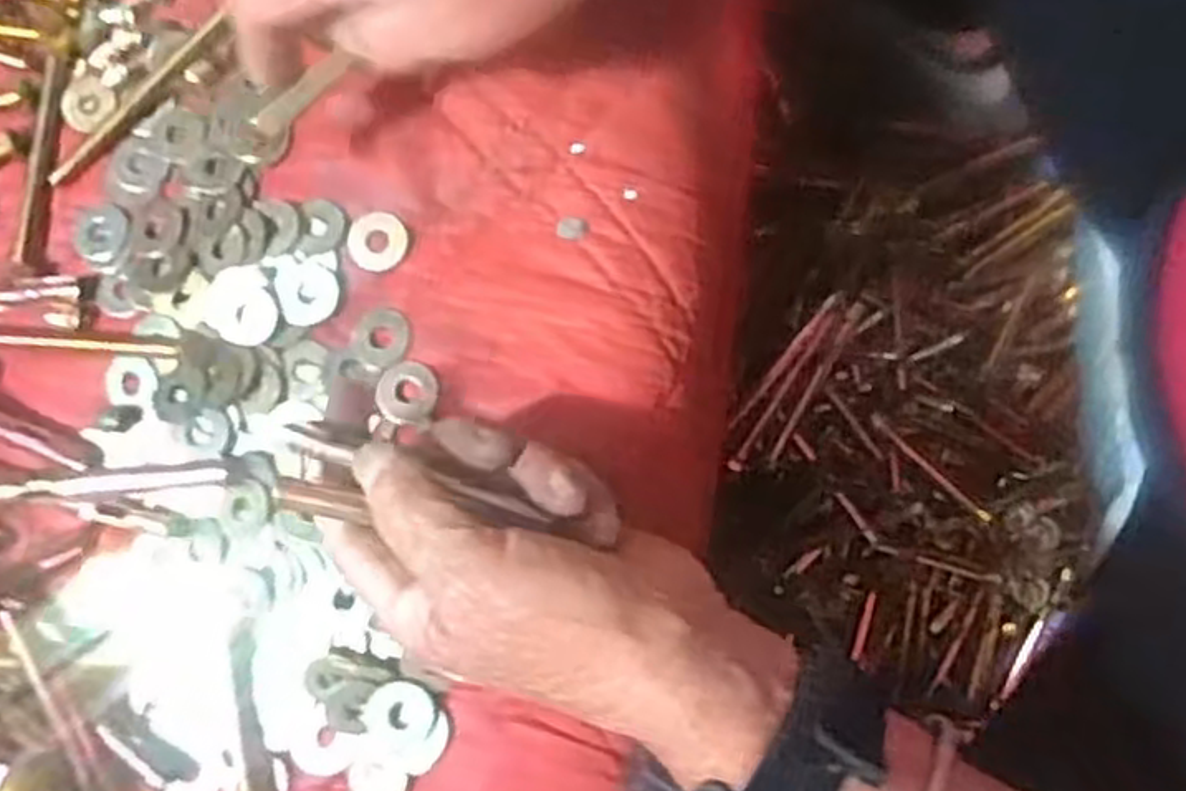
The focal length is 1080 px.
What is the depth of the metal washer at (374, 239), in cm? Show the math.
Edges: (346, 242), (411, 242)
Physical size ≈ 2.4 cm
Size in the image = 411 - 346 = 65 px
Distance = focal length * physical size / size in the image = 1080 * 2.4 / 65 = 39.9 cm
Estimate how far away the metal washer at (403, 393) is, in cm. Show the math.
Edges: (409, 360), (409, 426)
Physical size ≈ 2.3 cm
Size in the image = 426 - 360 = 66 px
Distance = focal length * physical size / size in the image = 1080 * 2.3 / 66 = 37.6 cm
